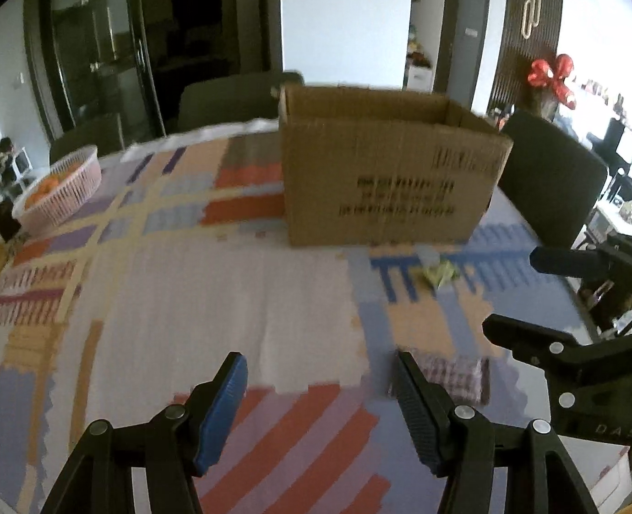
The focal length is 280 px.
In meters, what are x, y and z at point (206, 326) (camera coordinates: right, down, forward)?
(-0.105, 0.065, 0.249)

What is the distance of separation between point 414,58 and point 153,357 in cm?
391.8

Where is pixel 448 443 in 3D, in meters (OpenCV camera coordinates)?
(0.037, 0.051, 0.059)

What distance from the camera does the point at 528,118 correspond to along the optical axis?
58.1cm

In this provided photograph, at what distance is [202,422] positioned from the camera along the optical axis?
67 mm

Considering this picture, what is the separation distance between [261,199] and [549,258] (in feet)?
1.143

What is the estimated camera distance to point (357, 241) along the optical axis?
315 mm

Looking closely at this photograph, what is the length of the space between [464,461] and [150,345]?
27.4 cm

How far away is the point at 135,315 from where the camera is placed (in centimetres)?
25.6

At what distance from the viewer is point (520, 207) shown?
0.638 metres

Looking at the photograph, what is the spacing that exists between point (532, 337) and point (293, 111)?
34.4cm

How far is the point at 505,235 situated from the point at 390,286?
219mm

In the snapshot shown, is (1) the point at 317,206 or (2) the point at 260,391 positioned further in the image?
(1) the point at 317,206

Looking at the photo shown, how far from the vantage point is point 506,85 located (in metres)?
1.704

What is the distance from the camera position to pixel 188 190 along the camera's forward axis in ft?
1.373

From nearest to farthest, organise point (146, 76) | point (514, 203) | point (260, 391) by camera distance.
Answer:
point (260, 391), point (514, 203), point (146, 76)

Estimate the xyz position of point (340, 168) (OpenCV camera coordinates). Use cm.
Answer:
(2.2, -7.9, 24.3)

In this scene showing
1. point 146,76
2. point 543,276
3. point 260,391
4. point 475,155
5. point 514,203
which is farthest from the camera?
point 146,76

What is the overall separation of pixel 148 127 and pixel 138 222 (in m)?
1.424

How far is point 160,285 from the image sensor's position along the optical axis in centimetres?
28.3

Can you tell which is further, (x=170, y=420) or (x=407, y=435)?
(x=407, y=435)

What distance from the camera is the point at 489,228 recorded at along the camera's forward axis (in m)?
0.353

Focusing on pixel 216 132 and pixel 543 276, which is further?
pixel 216 132
